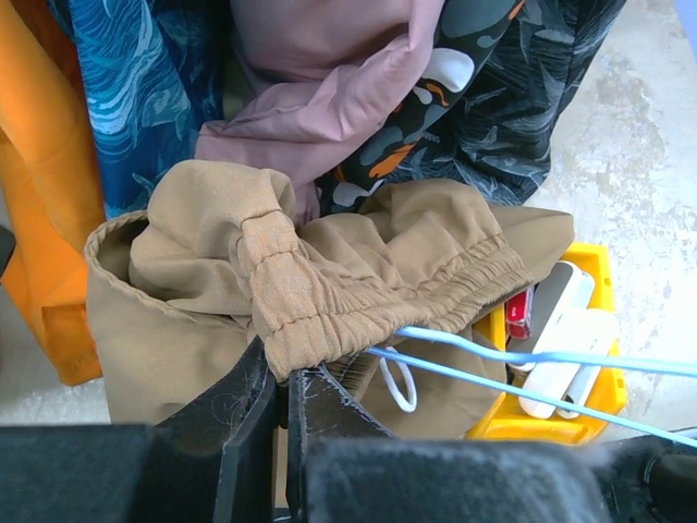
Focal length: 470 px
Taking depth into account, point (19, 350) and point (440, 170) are forty-three centimetres apart.
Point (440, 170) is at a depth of fifty-one centimetres.
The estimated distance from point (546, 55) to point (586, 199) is twenty-seven centimetres.
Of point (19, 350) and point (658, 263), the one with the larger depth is point (658, 263).
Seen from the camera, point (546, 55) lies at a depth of thirty-four centimetres.
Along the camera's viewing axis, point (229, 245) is thirteen centimetres out.
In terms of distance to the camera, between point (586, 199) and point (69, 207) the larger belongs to point (586, 199).
